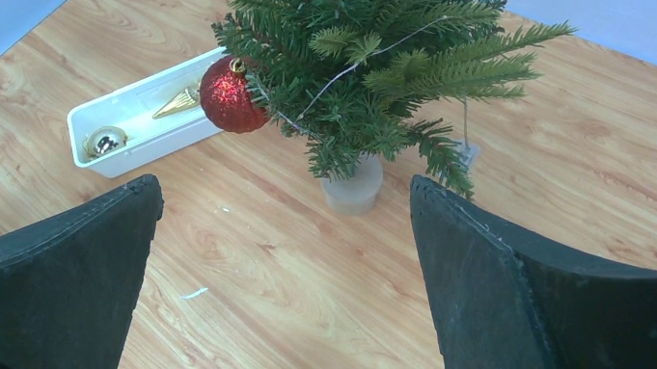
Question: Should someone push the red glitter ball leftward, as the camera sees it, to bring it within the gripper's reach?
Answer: no

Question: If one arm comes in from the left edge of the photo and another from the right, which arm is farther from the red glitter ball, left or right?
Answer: right

